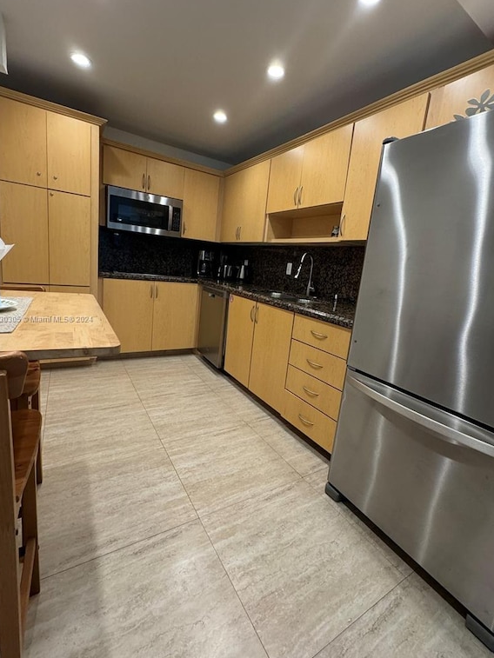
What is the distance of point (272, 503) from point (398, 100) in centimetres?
231

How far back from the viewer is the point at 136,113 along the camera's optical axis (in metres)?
2.74

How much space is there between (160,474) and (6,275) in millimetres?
2195

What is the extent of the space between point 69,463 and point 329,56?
276 cm

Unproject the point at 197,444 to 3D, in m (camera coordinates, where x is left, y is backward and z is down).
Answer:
(0.31, -1.94, 0.73)

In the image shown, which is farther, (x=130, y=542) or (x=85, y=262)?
(x=85, y=262)

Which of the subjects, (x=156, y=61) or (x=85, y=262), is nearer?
(x=156, y=61)

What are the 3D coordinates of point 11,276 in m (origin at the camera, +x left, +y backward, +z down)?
(1.99, -2.60, -0.45)

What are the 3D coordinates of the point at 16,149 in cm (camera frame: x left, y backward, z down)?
(183, -240, -143)

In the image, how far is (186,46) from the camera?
177 cm

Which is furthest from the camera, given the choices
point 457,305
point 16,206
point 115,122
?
point 115,122

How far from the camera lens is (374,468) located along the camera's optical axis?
134 centimetres

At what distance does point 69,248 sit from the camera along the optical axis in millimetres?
2724

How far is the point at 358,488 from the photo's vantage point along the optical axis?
4.68ft

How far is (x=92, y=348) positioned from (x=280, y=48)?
199cm

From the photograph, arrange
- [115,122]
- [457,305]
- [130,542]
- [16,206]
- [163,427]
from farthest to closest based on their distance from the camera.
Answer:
[115,122] → [16,206] → [163,427] → [130,542] → [457,305]

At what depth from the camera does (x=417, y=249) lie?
112cm

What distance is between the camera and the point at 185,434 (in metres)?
2.04

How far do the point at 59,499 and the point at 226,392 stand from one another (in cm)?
148

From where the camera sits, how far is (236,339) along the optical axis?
2.81 metres

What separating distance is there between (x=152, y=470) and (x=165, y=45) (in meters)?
2.52

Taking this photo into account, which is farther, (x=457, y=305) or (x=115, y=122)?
(x=115, y=122)

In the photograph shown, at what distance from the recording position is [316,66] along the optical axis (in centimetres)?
180
